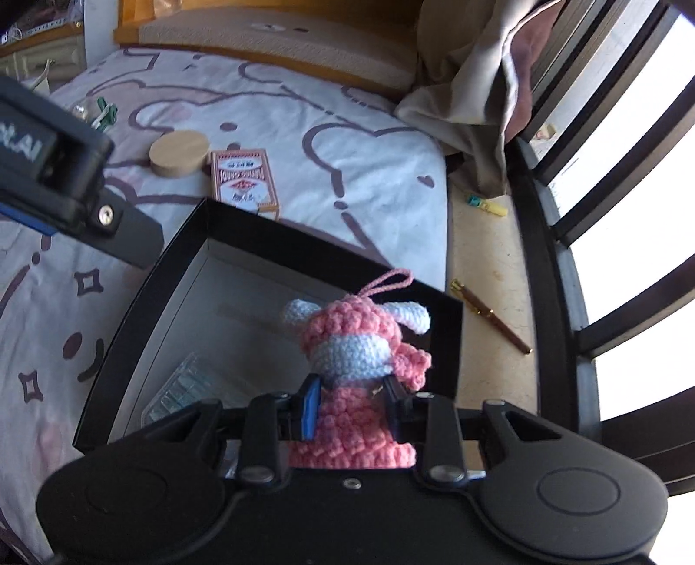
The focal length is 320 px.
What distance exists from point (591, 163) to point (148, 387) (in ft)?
1.67

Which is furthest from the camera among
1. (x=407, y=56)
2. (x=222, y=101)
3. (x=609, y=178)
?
(x=407, y=56)

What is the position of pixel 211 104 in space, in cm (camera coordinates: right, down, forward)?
(-18.6, -25.7, 33.5)

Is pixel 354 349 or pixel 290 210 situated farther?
pixel 290 210

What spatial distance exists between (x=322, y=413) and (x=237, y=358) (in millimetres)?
110

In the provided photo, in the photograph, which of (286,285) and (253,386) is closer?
(253,386)

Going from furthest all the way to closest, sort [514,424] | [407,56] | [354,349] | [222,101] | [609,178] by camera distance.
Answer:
[407,56] > [222,101] > [609,178] > [354,349] > [514,424]

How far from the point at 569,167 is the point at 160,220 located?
1.604ft

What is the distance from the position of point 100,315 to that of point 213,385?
0.11 meters

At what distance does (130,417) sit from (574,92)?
65.6 centimetres

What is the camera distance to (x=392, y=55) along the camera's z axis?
0.44m

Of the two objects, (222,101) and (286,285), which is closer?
(286,285)

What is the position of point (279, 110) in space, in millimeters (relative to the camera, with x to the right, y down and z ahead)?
(-98, -250, 363)

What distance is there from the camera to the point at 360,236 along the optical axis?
0.990 ft

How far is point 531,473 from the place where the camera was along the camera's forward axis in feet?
0.17

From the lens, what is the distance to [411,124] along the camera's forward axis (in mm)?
446

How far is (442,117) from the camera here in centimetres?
41.6

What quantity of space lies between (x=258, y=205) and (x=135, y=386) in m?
0.17

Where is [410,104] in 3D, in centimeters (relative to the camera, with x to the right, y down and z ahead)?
(8.6, -30.2, 42.6)

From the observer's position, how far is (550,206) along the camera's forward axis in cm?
36.2

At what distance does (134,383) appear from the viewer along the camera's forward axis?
0.17 metres

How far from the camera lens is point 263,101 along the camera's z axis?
36.5 cm

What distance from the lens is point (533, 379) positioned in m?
0.35
